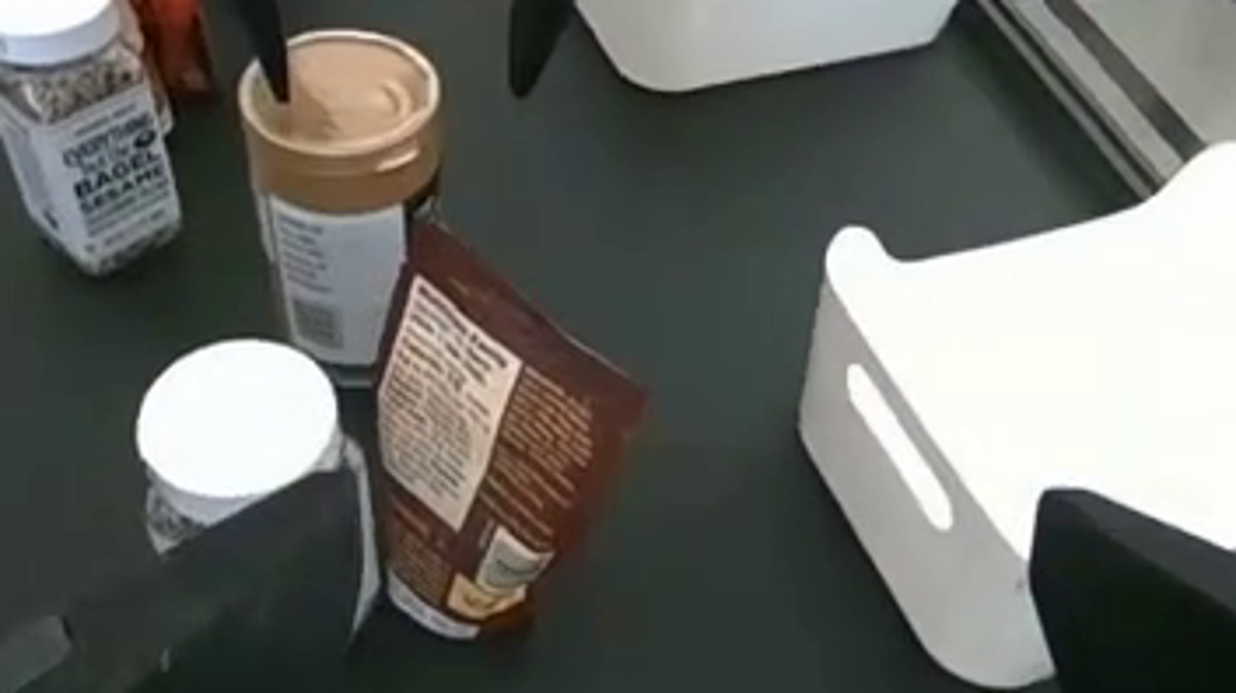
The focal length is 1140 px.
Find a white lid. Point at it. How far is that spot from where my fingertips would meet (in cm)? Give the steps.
Where the fingertips would meet: at (709, 523), depth ≈ 10.9 cm
White lid: at (250, 449), depth ≈ 25.8 cm
Forward = object depth - fingertip depth = 25.8 - 10.9 = 14.9 cm
Right of the fingertips ≈ -9.0 cm
Down from the fingertips ≈ 0.9 cm
Total distance = sqrt(forward^2 + right^2 + down^2) = sqrt(14.9^2 + (-9.0)^2 + 0.9^2) = 17.4 cm
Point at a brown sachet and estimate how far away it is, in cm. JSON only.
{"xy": [474, 481], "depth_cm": 30.6}
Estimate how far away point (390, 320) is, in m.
0.309
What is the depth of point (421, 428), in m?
0.313
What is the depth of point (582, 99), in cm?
52.1
